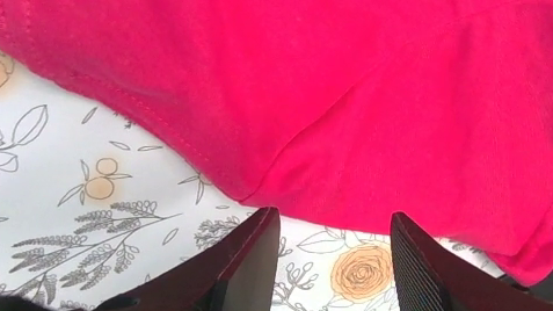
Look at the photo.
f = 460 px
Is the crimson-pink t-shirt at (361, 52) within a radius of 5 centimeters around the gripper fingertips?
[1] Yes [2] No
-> 2
